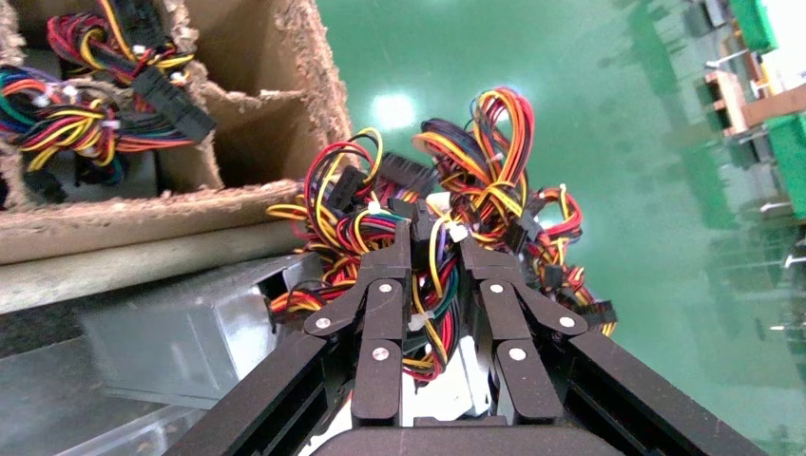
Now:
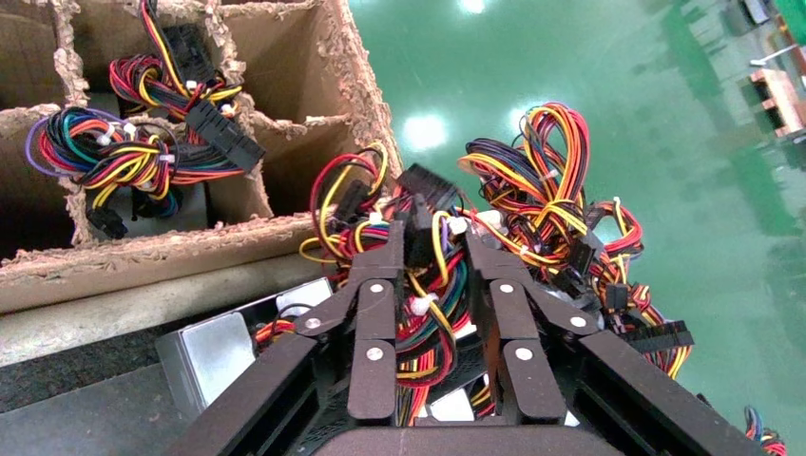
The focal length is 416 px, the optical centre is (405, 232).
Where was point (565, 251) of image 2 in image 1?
[502, 231]
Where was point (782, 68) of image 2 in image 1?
[734, 72]
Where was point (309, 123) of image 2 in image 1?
[263, 96]
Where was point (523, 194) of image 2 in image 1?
[472, 177]
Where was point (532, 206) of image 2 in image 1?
[476, 188]
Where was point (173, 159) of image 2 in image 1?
[118, 125]
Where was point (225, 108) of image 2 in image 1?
[175, 77]
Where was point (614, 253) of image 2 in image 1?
[554, 236]
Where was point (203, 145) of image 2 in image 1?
[151, 113]
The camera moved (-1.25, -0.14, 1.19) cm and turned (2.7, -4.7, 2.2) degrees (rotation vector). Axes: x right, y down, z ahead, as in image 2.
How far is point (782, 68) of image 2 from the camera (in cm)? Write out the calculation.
In image 1: (734, 72)
Lens distortion: small
Corrected for the turn = (734, 72) rotated by (-2.7, 4.7, -2.2) degrees = (780, 70)
Disparity in x = 780 - 782 = -2 px, too small to triangulate
Depth ≈ 309.8 cm
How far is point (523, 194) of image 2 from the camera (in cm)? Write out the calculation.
In image 1: (472, 177)
Lens distortion: small
Corrected for the turn = (472, 177) rotated by (-2.7, 4.7, -2.2) degrees = (505, 193)
Disparity in x = 505 - 523 = -18 px
Pixels from centre = 505 - 405 = 100 px
Depth = (focal length · move right - pixels from centre · move ahead) / disparity = (416 · (-1.25) - 100 · 1.19) / (-18) = (-520 - 119) / (-18) = -639 / (-18) = 35.5 cm
